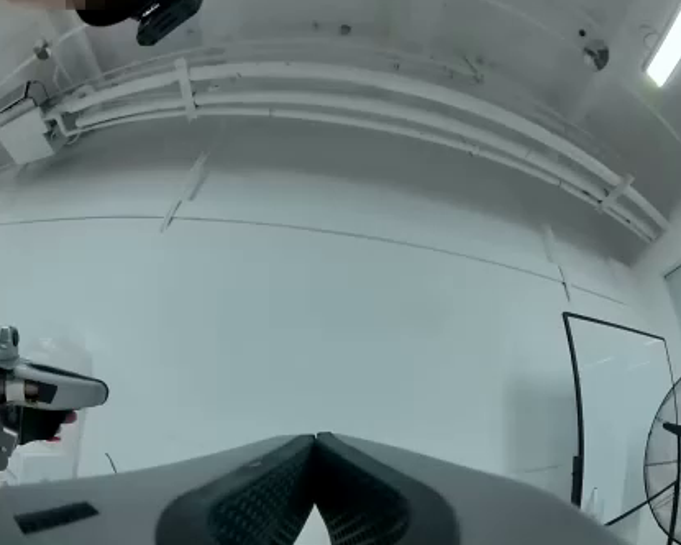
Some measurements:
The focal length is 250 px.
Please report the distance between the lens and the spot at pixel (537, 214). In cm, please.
178
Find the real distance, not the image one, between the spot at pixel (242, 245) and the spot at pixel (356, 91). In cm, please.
108
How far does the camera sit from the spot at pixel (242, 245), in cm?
127
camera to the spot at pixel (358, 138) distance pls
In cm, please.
195
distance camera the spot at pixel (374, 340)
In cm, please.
106
